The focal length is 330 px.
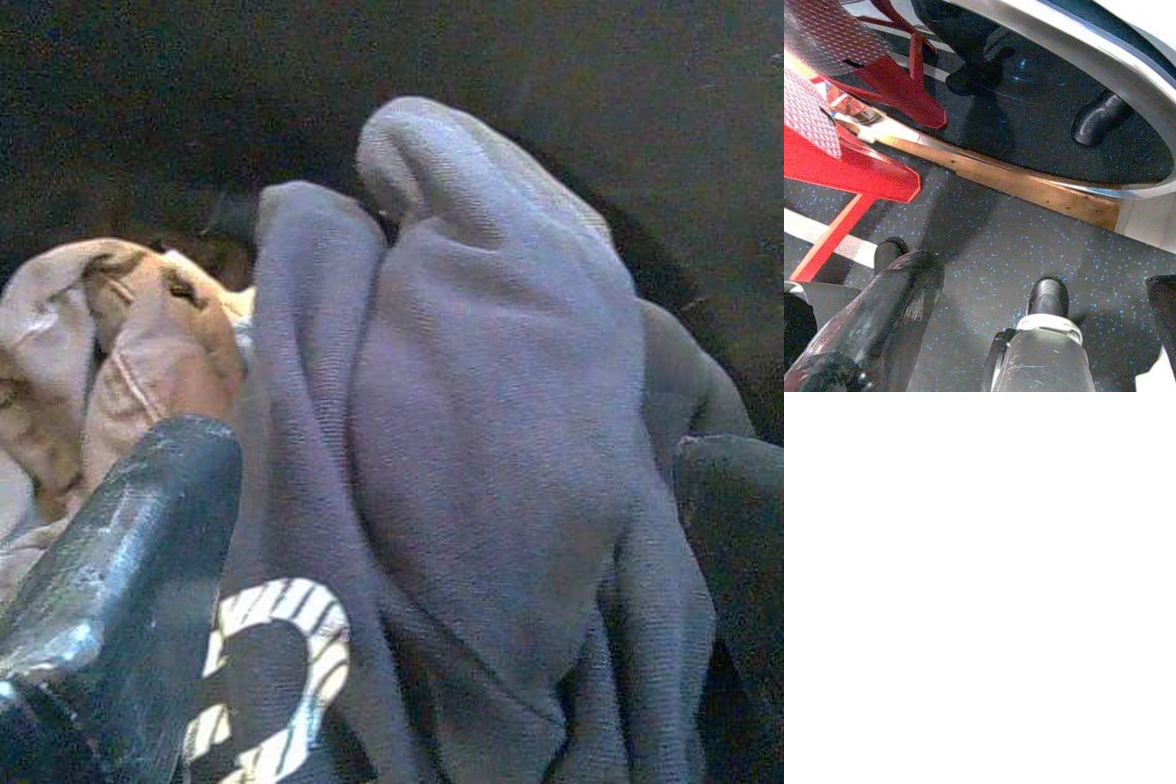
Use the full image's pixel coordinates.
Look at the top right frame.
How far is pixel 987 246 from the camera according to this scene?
635mm

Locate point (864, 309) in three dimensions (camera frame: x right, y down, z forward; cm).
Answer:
(-2.3, 2.2, 6.6)

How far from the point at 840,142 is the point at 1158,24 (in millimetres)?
437

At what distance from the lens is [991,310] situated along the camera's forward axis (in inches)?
24.37

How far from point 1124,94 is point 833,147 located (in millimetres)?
345

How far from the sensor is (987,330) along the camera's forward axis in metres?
0.617

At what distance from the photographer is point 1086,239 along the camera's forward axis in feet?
1.967

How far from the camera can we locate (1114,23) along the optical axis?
0.505 feet

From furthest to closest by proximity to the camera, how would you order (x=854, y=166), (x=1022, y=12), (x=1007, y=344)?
(x=854, y=166) → (x=1007, y=344) → (x=1022, y=12)

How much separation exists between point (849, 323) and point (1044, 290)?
0.548 metres

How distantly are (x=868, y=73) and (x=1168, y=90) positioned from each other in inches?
12.61

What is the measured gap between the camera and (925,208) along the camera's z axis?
2.193 feet

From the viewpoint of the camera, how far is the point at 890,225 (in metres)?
0.678

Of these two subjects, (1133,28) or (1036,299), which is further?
(1036,299)

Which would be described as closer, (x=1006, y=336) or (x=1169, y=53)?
(x=1169, y=53)

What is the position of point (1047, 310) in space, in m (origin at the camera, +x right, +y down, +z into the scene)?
(0.109, 0.186, 0.528)

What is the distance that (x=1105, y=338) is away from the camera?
1.877 ft

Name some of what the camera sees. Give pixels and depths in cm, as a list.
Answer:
- red metal stool [809, 139]: 36.8 cm
